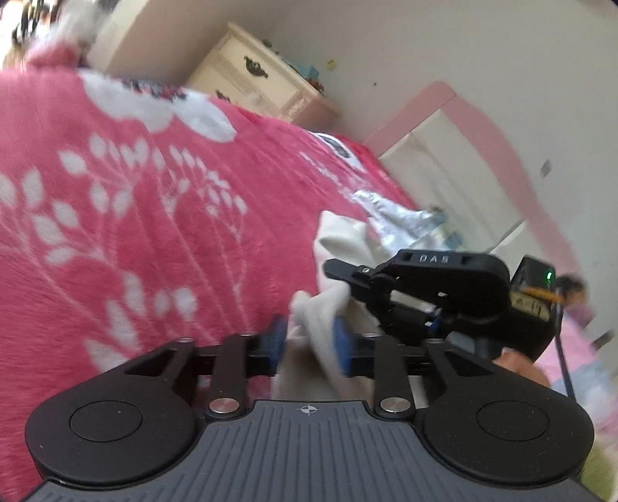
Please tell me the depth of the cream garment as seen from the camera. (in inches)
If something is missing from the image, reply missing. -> 6.7
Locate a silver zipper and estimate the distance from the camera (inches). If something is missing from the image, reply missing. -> missing
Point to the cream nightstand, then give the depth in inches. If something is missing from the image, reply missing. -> (263, 85), 36.6 inches
